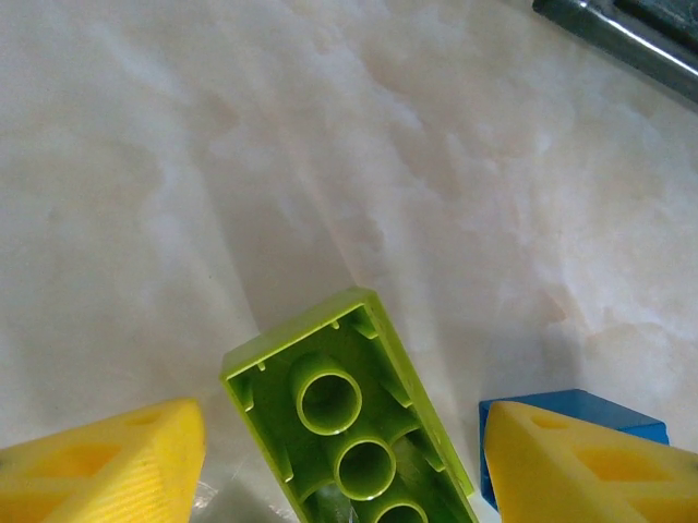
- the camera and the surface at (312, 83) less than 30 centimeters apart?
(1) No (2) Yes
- (2)
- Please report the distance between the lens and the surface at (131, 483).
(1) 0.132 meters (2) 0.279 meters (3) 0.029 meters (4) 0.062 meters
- (4)
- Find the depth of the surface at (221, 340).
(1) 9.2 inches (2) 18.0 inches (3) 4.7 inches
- (3)
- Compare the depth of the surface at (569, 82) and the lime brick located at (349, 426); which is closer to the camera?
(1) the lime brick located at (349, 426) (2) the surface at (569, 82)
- (1)
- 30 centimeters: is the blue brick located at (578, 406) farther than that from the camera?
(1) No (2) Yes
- (1)
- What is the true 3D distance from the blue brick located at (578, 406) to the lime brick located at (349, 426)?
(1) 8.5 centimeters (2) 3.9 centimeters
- (1)
